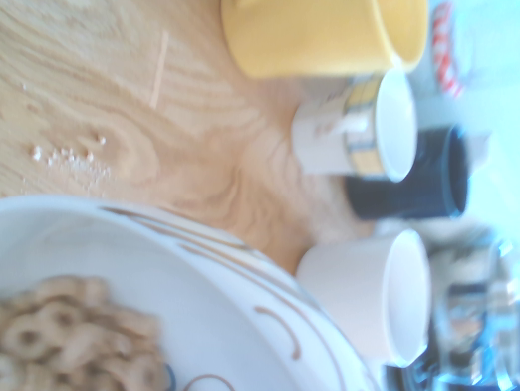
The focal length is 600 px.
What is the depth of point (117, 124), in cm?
32.8
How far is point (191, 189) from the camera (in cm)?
38.0
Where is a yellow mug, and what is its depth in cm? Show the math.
Pixel: (286, 26)
Endpoints: (224, 28), (427, 28)
Span in the image = 427 − 224 = 203 px
Real span ≈ 13.9 cm
Depth = focal length × real span / span in the image = 600 × 13.9 / 203 = 41.1 cm
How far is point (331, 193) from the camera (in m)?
0.547
